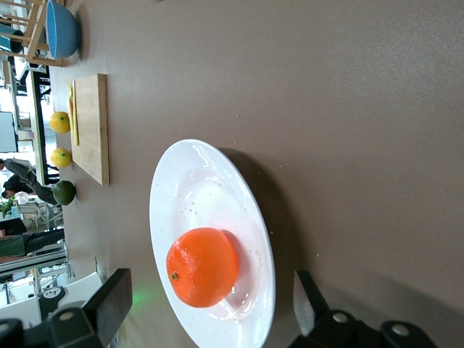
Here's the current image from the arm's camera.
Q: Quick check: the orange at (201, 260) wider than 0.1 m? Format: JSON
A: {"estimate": false}
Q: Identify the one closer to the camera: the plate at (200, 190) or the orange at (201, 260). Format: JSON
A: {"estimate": "orange"}
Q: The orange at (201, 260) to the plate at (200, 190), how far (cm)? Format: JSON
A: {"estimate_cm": 9.2}
